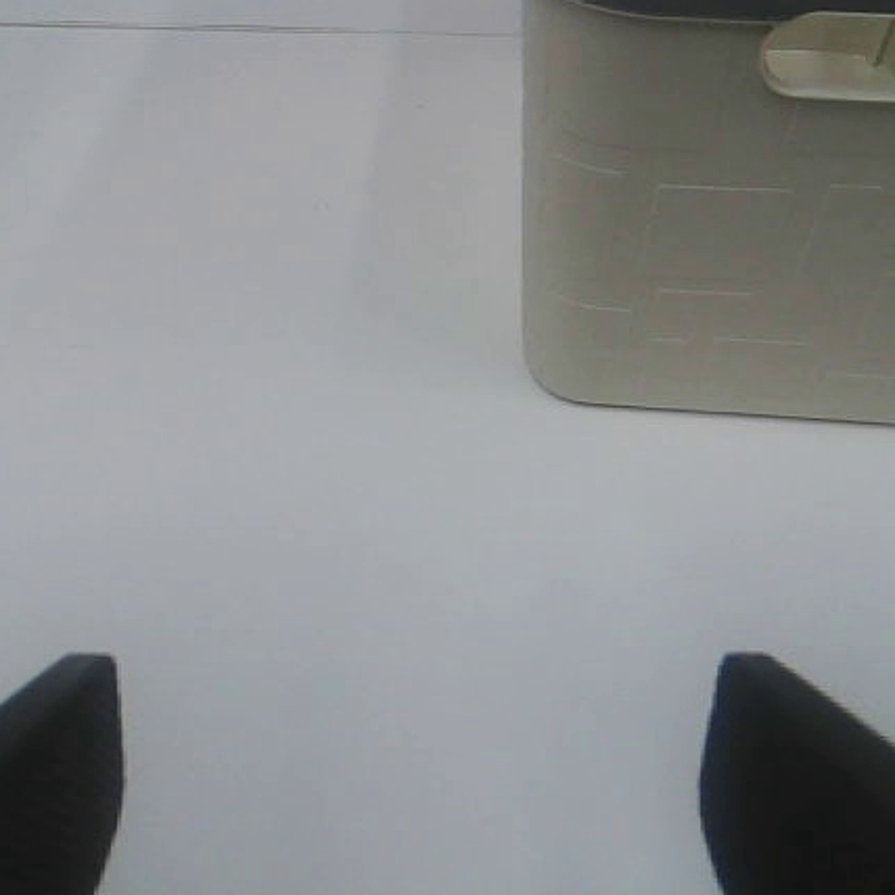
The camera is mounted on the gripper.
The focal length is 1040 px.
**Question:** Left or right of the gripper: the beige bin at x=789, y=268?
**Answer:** Right.

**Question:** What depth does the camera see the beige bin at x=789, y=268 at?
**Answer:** 40.0cm.

